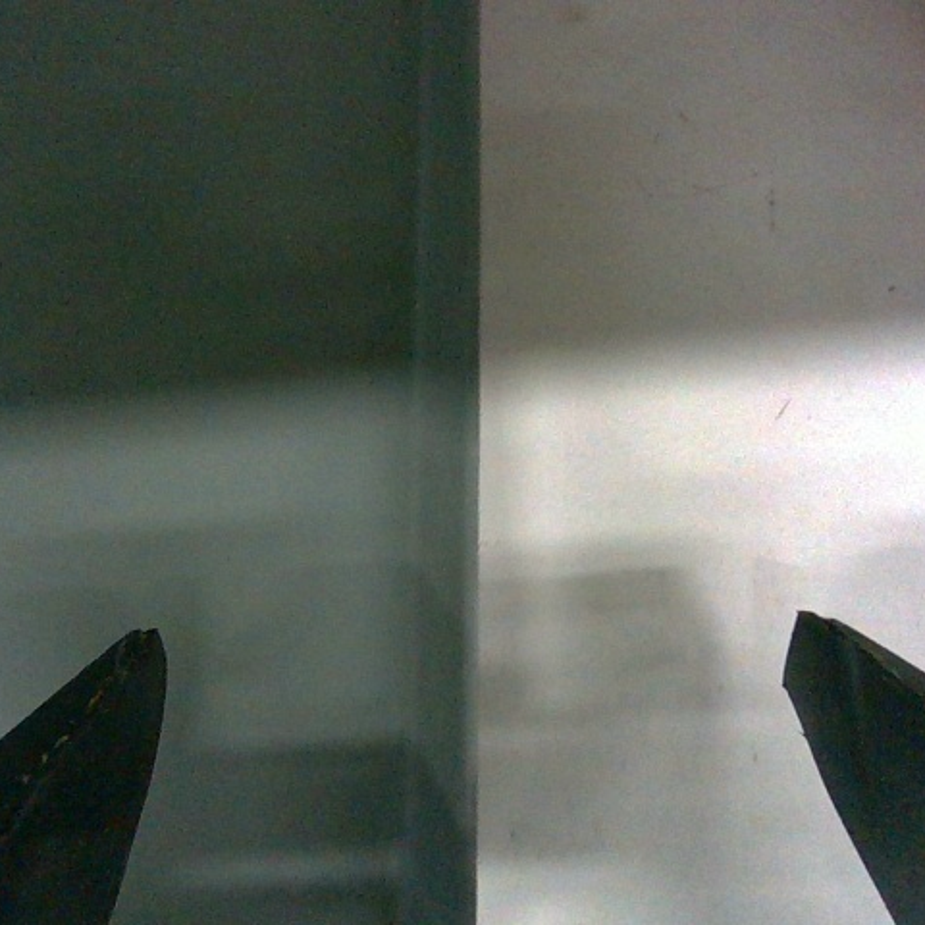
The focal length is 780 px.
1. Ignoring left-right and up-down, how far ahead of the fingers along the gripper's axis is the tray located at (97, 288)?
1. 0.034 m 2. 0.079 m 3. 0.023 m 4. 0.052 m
4. 0.052 m
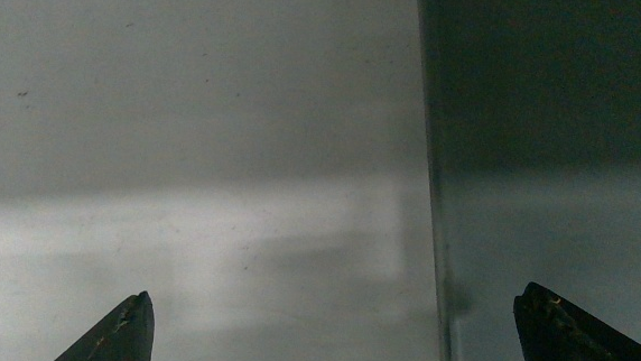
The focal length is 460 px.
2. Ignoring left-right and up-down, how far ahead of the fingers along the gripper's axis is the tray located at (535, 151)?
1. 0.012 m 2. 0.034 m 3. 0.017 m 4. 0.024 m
2. 0.034 m
